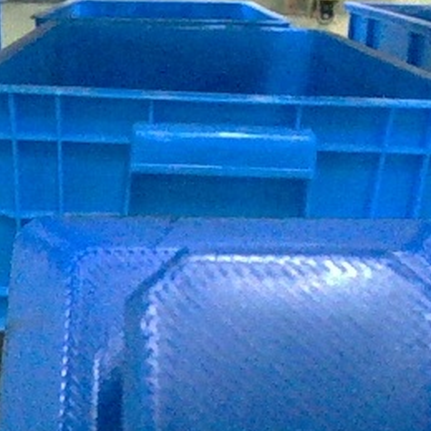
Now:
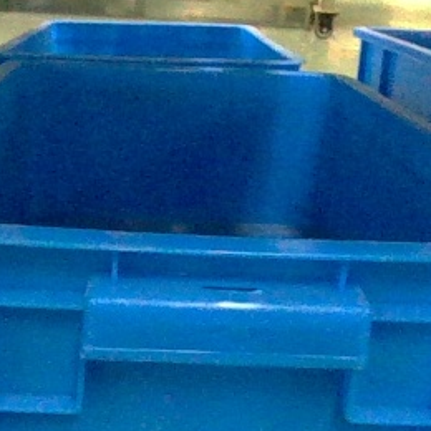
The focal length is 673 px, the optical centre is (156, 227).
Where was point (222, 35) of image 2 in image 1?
[226, 9]
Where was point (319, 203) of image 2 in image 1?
hidden
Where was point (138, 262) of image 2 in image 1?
[166, 113]
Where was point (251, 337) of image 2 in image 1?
[239, 156]
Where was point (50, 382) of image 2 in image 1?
[107, 198]
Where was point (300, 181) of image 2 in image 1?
hidden
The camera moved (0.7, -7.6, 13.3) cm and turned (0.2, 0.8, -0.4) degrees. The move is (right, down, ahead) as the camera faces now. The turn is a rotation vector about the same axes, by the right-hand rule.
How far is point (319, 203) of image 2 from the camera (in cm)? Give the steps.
Same point in image 1: hidden, so can't triangulate
Depth ≈ 64.0 cm
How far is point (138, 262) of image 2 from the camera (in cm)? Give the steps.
Same point in image 1: (166, 113)
Lens distortion: small
Without the rotation = (166, 113) rotated by (-0.2, -0.8, 0.4) degrees = (157, 115)
Parallax in y = 115 - 262 = -147 px
Pixels from centre = 115 - 227 = -112 px
Depth = (focal length * move down - pixels from centre * move ahead) / parallax = (673 * (-7.6) - (-112) * 13.3) / (-147) = (-5114.8 - (-1489.6)) / (-147) = -3625.2 / (-147) = 24.7 cm
